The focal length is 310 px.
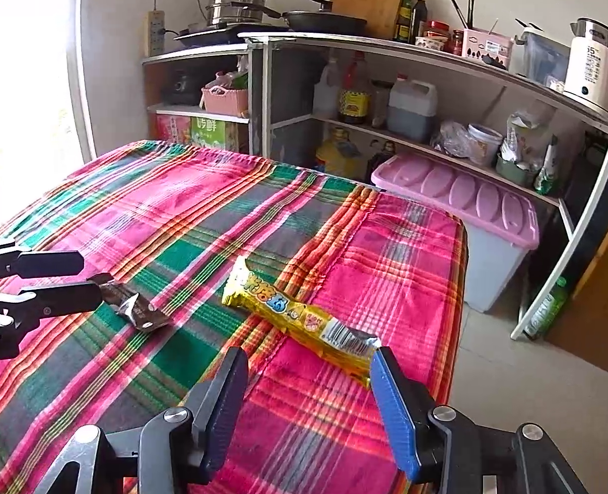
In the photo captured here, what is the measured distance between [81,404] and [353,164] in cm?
122.7

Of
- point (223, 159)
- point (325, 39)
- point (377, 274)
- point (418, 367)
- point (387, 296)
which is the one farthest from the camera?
point (325, 39)

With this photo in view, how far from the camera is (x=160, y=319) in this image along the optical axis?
0.633ft

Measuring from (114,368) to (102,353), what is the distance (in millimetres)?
19

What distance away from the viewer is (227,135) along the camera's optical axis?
3.781 ft

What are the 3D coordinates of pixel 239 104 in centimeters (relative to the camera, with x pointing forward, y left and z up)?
(96.5, 21.7, 48.8)

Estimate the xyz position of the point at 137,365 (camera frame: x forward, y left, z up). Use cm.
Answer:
(16.8, 10.8, -7.4)

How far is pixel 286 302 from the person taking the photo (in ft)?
0.595

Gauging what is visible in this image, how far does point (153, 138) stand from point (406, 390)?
1.622 m

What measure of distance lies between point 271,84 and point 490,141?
73.4cm

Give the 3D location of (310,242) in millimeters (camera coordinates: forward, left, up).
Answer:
(277, -6, 4)

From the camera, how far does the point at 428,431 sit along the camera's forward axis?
66mm

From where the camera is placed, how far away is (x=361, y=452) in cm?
13.4

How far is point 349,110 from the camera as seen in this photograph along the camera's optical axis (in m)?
1.074

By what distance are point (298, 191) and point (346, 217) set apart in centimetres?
7.6

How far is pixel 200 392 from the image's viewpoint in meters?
0.084

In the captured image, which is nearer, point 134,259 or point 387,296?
point 387,296

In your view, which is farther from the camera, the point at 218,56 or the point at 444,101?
the point at 218,56

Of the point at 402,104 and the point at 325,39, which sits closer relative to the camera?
the point at 325,39

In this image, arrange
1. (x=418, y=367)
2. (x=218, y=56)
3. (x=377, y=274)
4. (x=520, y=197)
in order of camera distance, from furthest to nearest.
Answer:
(x=218, y=56)
(x=520, y=197)
(x=377, y=274)
(x=418, y=367)

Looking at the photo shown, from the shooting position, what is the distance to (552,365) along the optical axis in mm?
713

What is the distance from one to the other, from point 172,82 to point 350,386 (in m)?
1.505

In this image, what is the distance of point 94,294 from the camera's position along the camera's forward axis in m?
0.150
